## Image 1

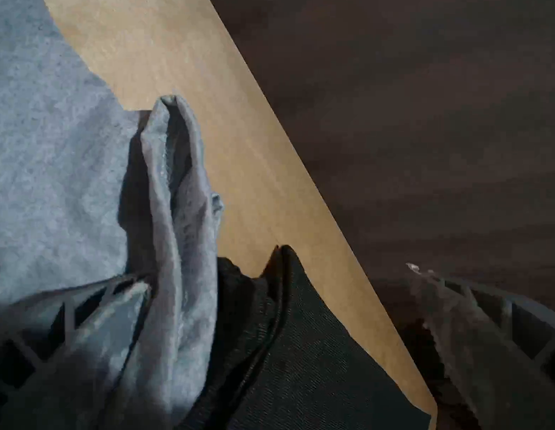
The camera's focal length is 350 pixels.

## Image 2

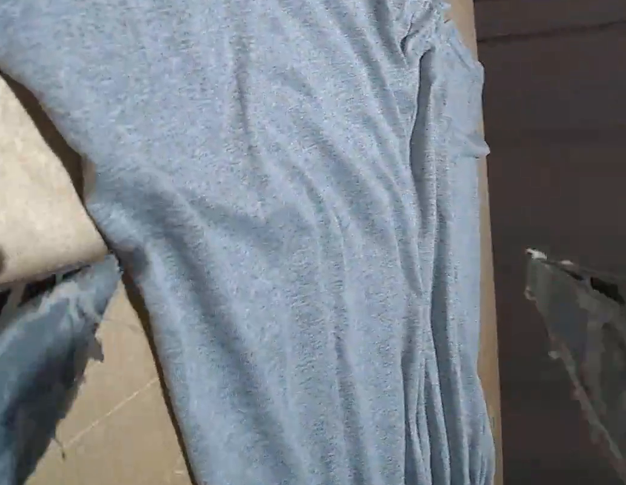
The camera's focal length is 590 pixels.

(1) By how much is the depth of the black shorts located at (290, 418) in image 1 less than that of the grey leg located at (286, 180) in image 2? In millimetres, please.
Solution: 44
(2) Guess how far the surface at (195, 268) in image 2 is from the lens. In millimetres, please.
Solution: 200
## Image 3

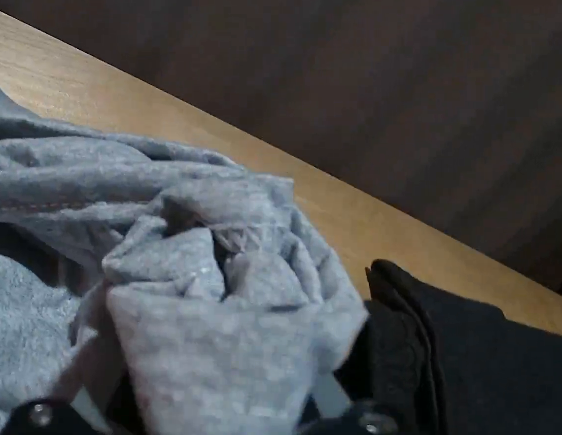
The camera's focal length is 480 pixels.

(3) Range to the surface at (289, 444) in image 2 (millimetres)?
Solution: 253
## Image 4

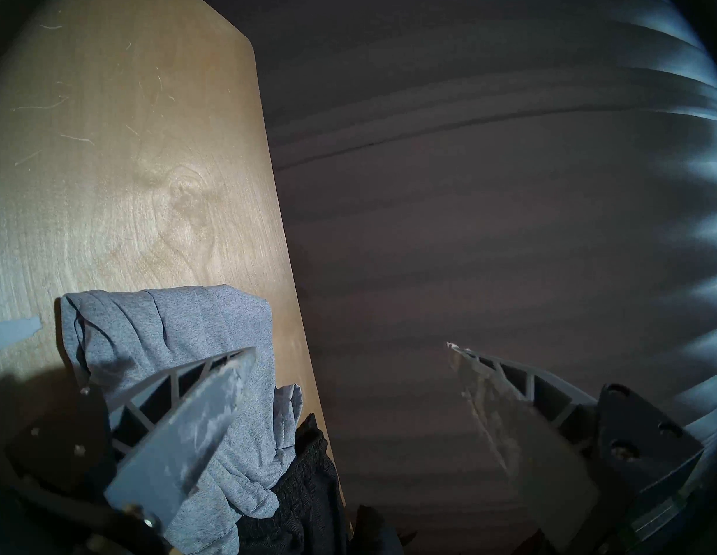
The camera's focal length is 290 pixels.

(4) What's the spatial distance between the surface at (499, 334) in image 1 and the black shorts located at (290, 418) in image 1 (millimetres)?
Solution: 170
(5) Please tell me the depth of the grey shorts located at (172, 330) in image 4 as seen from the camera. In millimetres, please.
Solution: 204
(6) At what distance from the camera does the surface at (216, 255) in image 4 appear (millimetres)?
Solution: 294
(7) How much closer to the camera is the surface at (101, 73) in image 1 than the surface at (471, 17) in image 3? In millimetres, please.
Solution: 656
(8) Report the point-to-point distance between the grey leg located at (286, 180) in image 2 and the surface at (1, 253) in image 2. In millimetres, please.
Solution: 125
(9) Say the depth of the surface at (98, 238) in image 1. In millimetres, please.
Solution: 126
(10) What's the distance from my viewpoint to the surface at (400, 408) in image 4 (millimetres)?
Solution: 1011
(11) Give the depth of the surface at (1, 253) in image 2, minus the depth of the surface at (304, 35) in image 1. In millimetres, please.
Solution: -566
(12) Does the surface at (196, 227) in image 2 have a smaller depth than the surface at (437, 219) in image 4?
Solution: yes
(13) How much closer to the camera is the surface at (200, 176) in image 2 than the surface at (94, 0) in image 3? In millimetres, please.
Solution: 522
